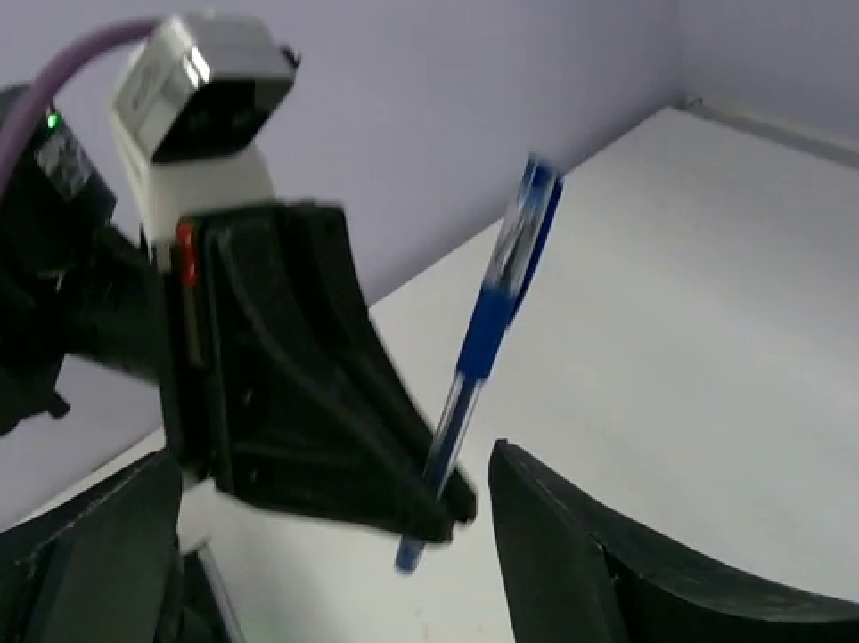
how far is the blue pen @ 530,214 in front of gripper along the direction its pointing About 6.5 centimetres.
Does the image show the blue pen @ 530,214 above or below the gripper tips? Above.
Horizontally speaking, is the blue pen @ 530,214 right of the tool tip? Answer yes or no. Yes.
